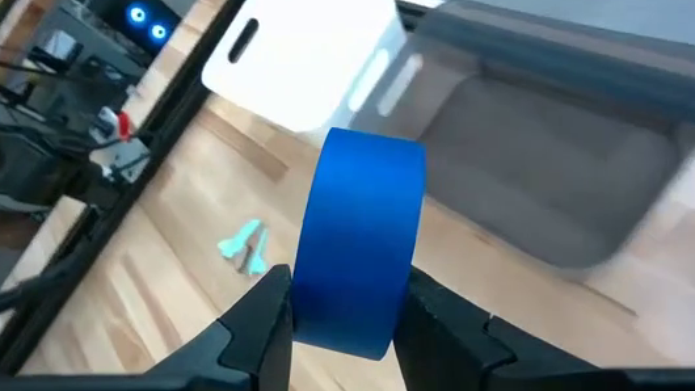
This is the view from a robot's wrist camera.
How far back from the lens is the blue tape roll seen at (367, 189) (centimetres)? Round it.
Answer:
Roughly 9cm.
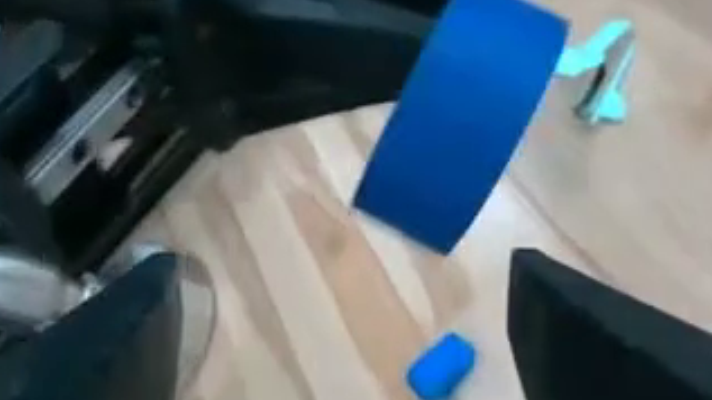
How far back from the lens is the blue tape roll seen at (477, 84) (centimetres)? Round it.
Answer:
Roughly 14cm.
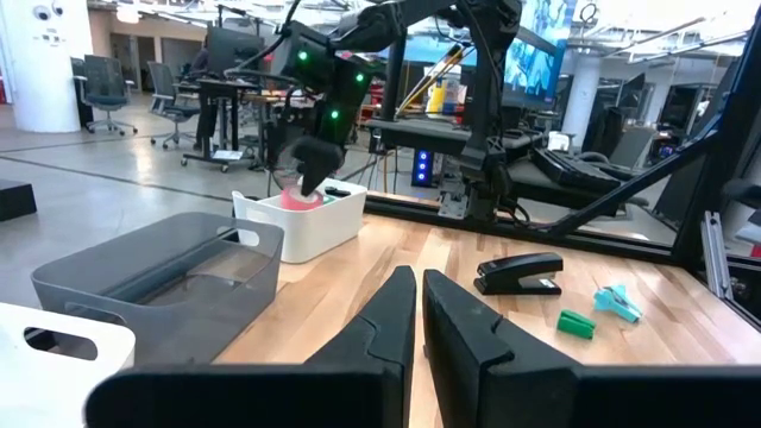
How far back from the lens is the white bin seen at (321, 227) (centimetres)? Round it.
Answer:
Roughly 59cm.
